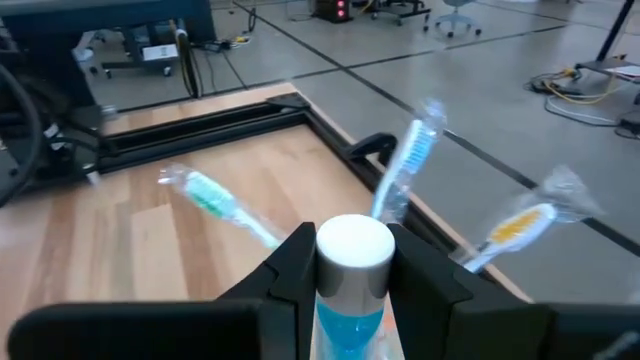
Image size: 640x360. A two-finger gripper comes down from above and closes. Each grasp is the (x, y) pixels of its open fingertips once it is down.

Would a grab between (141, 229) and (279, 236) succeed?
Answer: No

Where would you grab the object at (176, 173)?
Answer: [[218, 241], [237, 196]]

